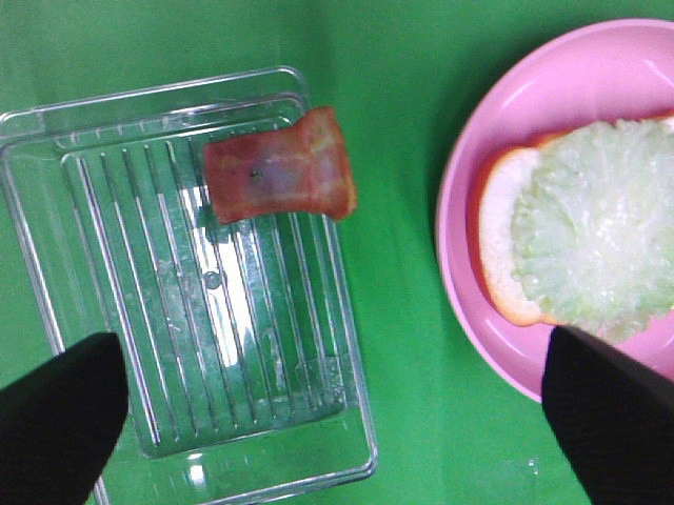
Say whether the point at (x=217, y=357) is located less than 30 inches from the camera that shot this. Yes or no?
yes
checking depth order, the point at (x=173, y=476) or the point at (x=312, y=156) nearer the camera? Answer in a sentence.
That would be the point at (x=312, y=156).
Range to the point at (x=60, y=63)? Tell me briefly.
Maybe 10.2 inches.
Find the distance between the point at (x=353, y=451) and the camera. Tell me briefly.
Maybe 12.1 inches.
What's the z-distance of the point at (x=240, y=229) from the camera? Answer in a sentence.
The point at (x=240, y=229) sits about 11.0 inches away.
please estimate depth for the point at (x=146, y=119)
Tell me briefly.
Estimated at 10.4 inches.
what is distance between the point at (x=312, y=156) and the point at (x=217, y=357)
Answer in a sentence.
It's about 5.3 inches.
